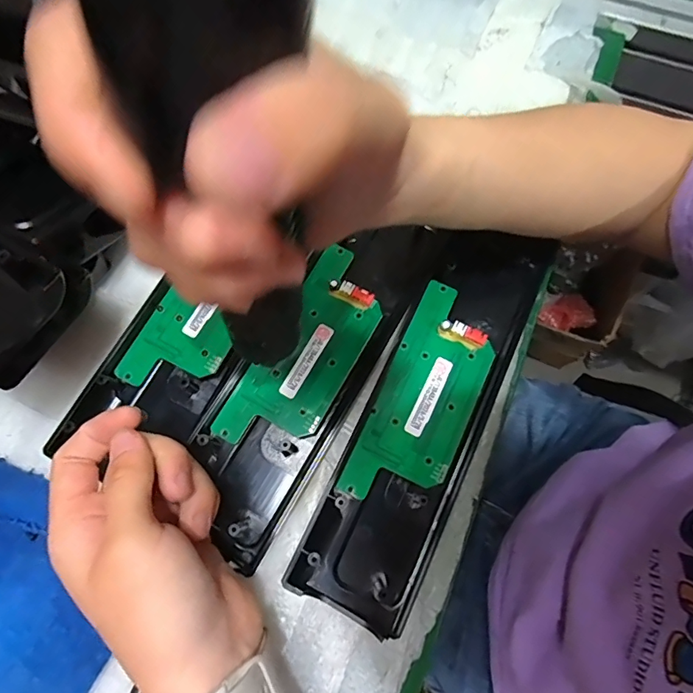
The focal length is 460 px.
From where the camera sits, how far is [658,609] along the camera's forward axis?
0.24 meters

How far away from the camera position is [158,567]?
0.17 m

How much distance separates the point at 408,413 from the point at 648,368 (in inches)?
40.15

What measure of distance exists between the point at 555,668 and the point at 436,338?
0.798 feet

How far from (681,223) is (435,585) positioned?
240 millimetres

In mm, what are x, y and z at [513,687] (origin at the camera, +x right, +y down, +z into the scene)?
(126, 257, 347)

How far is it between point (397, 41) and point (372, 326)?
238mm

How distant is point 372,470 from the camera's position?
0.849 ft

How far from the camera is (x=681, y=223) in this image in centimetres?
25.2

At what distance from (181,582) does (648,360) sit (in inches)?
43.79

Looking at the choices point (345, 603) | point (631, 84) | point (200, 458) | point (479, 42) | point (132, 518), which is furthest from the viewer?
point (631, 84)

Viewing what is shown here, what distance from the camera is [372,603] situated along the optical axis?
9.74 inches

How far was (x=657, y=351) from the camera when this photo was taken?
0.97 m

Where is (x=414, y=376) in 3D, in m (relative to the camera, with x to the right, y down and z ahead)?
(0.040, 0.018, 0.274)

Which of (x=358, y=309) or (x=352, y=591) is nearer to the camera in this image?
(x=352, y=591)

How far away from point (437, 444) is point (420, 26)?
0.32 m

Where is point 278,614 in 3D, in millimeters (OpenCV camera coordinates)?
(-36, 143, 246)

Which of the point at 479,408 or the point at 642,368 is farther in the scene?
the point at 642,368

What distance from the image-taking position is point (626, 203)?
245 millimetres

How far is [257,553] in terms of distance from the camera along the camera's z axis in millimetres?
256

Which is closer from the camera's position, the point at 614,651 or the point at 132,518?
the point at 132,518

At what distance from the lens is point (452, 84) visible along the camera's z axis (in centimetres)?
34.7

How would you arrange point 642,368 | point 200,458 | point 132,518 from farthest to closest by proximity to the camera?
1. point 642,368
2. point 200,458
3. point 132,518
